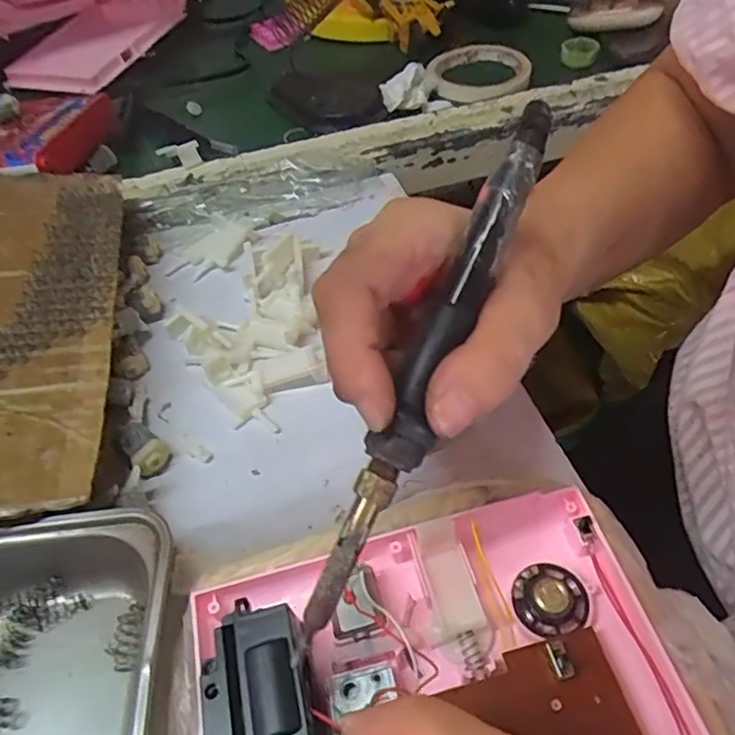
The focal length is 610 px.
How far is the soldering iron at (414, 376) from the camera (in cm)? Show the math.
Opposite edges: (549, 113), (297, 668)
Real size across the line of sight ≈ 19.5 cm
Size in the image = √((549 - 297)² + (668 - 113)²) = 610 px
Distance from the camera = focal length × real size / size in the image = 610 × 19.5 / 610 = 19.5 cm
